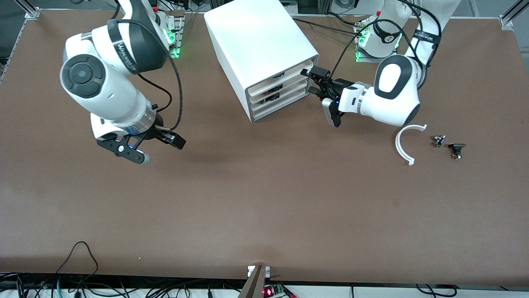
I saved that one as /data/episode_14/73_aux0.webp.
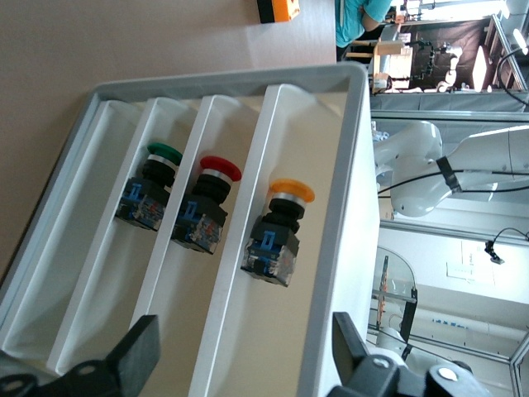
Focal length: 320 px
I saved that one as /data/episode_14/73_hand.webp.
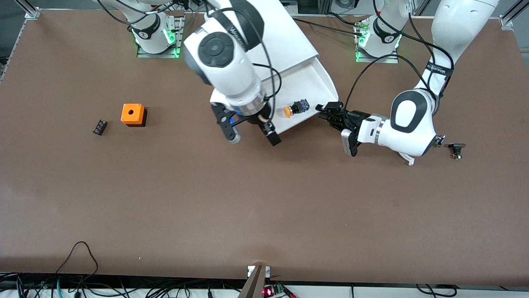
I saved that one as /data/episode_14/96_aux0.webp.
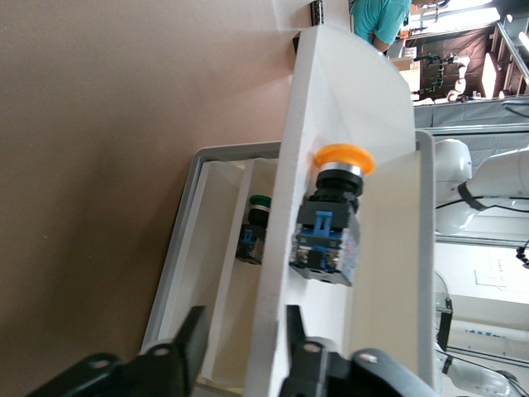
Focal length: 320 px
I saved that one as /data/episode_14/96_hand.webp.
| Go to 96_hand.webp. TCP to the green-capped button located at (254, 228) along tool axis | 202 mm. |
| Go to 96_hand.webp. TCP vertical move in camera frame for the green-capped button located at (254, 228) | Up. |
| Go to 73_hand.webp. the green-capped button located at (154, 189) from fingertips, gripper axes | 91 mm to the left, then 62 mm up, then 127 mm forward. |
